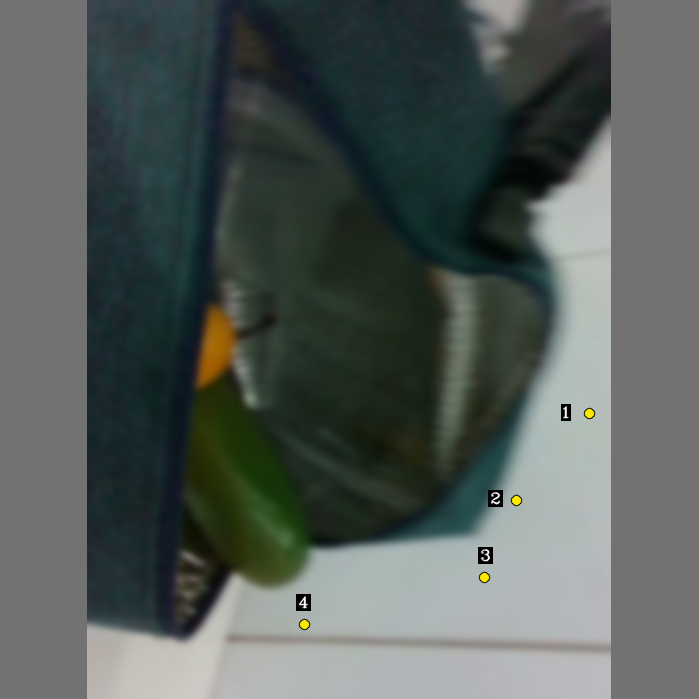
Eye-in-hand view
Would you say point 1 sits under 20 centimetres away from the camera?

nope

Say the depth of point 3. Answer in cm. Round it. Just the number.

38

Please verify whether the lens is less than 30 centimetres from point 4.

nope

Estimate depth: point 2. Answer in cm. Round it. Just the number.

41

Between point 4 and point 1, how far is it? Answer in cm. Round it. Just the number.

23

